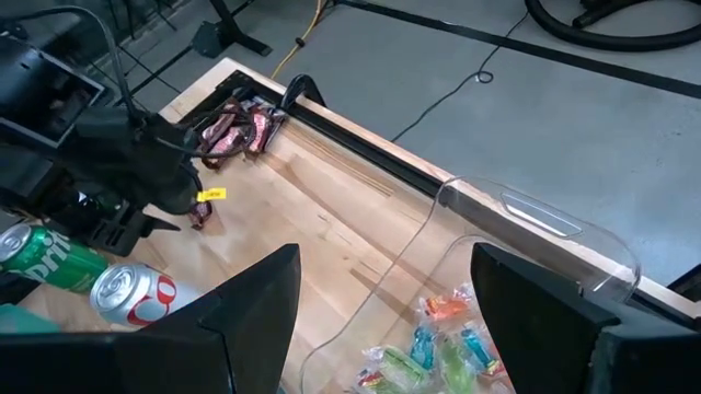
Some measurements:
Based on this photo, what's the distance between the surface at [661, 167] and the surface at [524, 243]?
About 1.29 m.
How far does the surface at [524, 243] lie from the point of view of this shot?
About 0.39 m.
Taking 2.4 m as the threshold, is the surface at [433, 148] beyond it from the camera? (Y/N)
N.
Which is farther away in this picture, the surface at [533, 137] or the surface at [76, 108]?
The surface at [533, 137].
